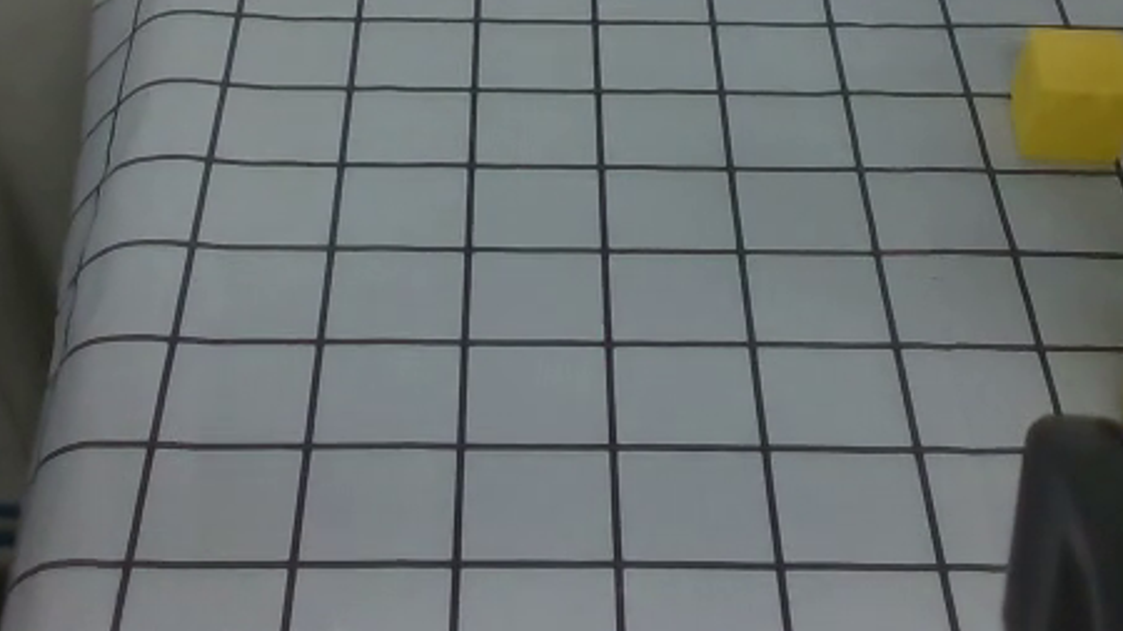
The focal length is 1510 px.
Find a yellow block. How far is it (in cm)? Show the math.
Position in the image: (1074, 88)
Edges: (1076, 31), (1076, 160)
Size in the image = 160 - 31 = 129 px
Actual size: about 5.0 cm
Distance = focal length * actual size / size in the image = 1510 * 5.0 / 129 = 58.5 cm
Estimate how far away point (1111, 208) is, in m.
0.58
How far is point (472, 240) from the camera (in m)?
0.56
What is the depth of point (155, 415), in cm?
50.7
